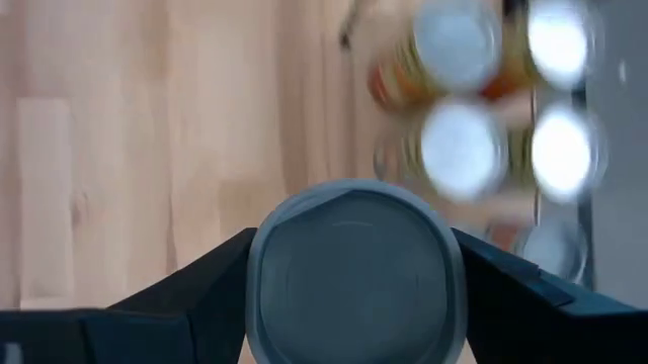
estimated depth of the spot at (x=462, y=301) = 8.8 cm
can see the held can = Yes
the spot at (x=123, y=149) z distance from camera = 32.7 cm
